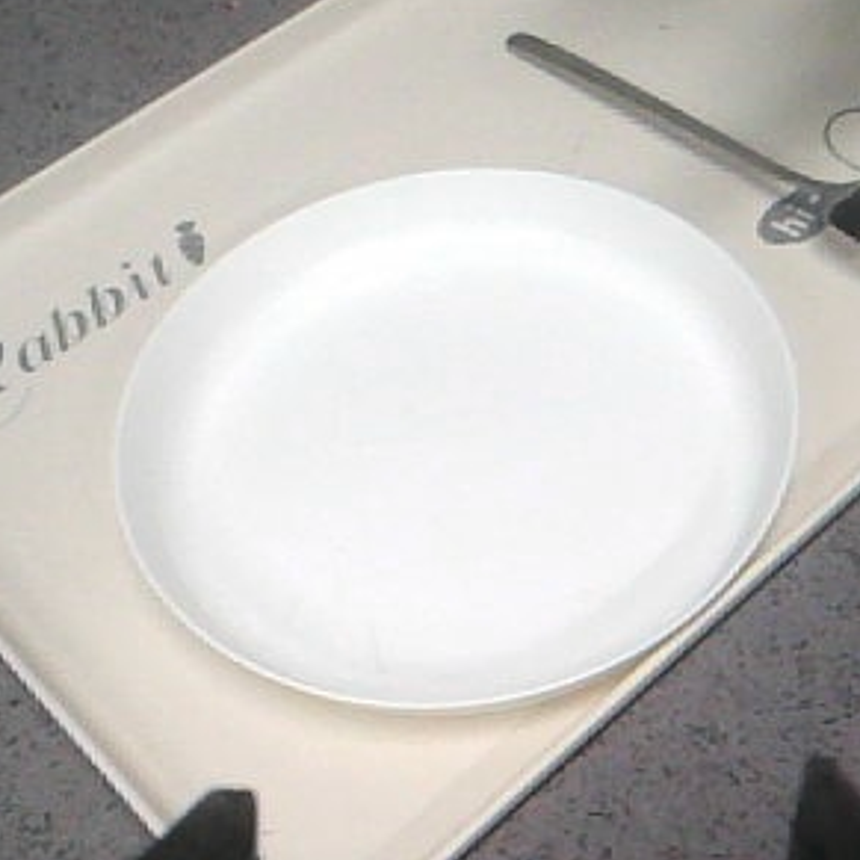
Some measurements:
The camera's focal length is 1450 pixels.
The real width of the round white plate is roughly 0.18 m.
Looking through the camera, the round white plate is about 0.40 m away.
